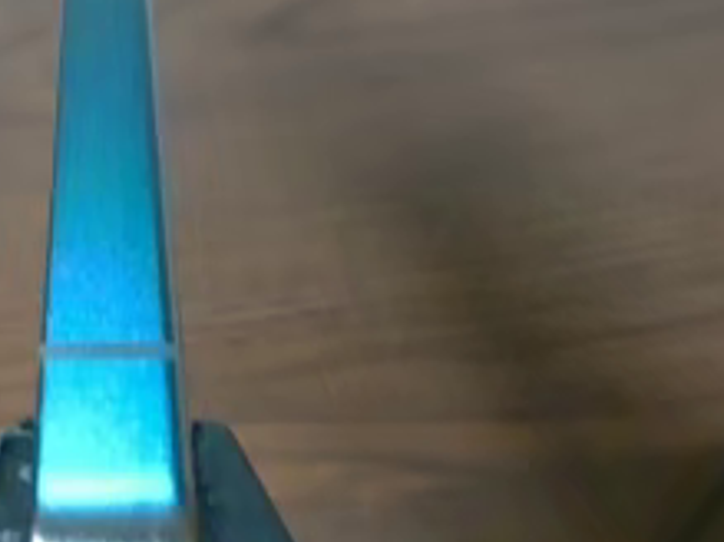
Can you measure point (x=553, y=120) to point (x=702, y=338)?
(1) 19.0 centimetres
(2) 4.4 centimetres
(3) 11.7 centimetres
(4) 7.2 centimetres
3
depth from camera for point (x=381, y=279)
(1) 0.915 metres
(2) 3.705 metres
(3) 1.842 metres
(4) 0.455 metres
4
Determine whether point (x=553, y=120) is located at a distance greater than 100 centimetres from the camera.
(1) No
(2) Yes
1
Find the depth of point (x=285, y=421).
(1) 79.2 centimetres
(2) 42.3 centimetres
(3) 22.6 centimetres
2
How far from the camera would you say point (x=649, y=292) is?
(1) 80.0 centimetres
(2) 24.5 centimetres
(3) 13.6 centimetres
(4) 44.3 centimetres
4
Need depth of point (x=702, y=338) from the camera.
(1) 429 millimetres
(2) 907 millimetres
1
